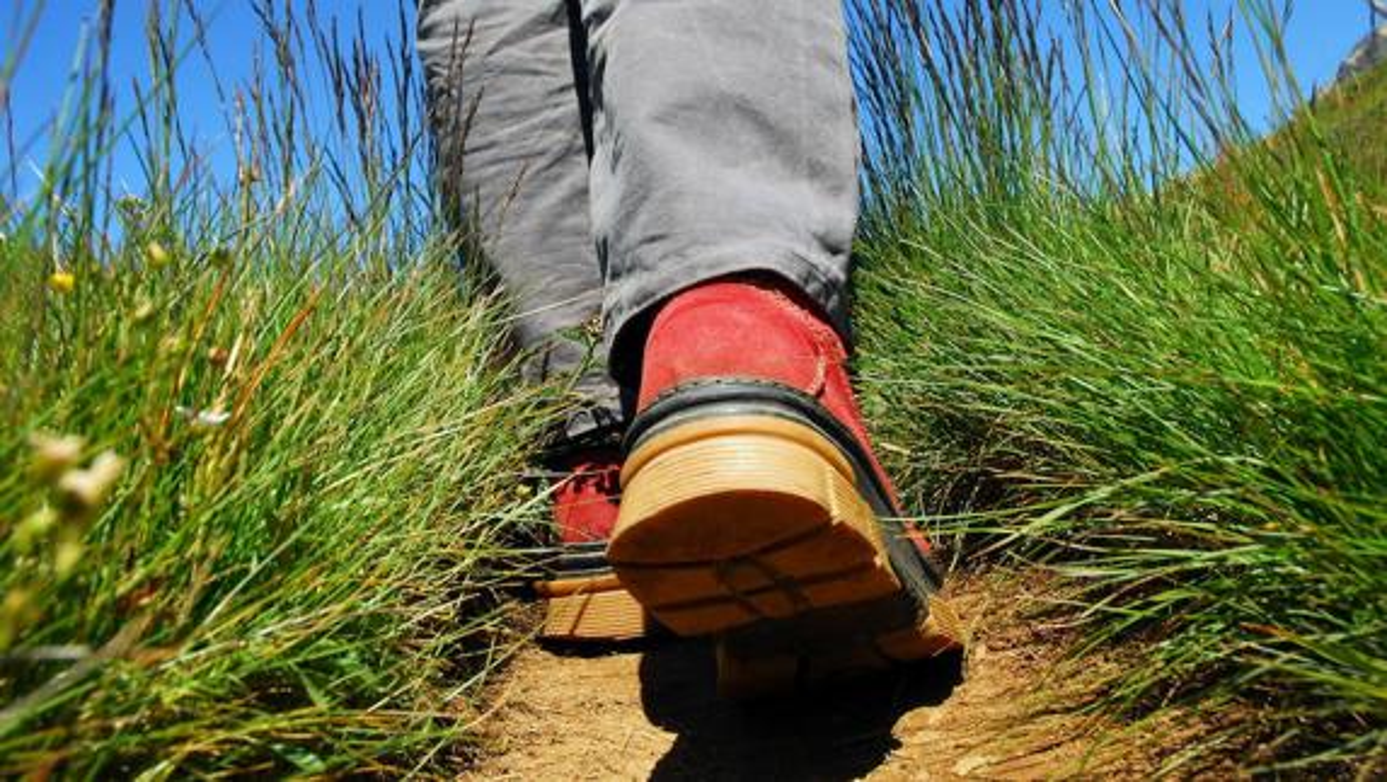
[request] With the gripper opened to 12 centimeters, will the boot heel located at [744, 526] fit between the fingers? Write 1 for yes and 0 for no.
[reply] 1
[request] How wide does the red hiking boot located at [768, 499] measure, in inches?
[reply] Maybe 3.6 inches.
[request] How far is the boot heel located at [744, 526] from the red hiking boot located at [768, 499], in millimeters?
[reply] About 15 millimeters.
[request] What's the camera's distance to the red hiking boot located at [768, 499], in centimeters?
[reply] It's roughly 59.3 centimeters from the lens.
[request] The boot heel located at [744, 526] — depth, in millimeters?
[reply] The camera is 602 millimeters from the boot heel located at [744, 526].
